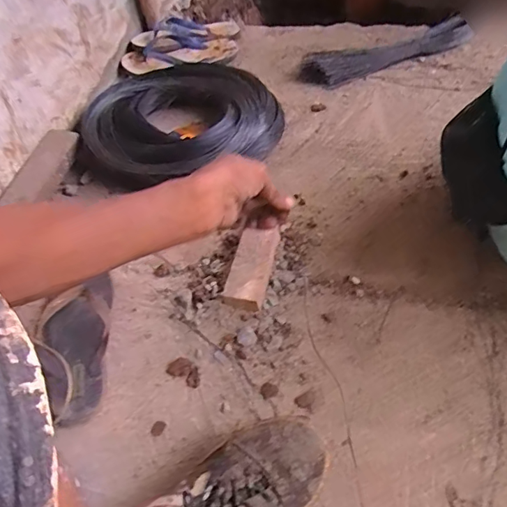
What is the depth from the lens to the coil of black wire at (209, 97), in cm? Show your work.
Edge pixels: (76, 160), (283, 111)
Actual span parallel to the image plane ~ 41.5 cm
Apparent span = sqrt((283 - 76)**2 + (160 - 111)**2) = 213 px
Focal length ~ 470 px
Distance = focal length * actual span / apparent span = 470 * 41.5 / 213 = 91.6 cm
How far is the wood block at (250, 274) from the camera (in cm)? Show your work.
Edge pixels: (275, 226), (252, 311)
Actual span parallel to the image plane ~ 13.1 cm
Apparent span = sqrt((275 - 252)**2 + (311 - 226)**2) = 88 px
Distance = focal length * actual span / apparent span = 470 * 13.1 / 88 = 70.0 cm
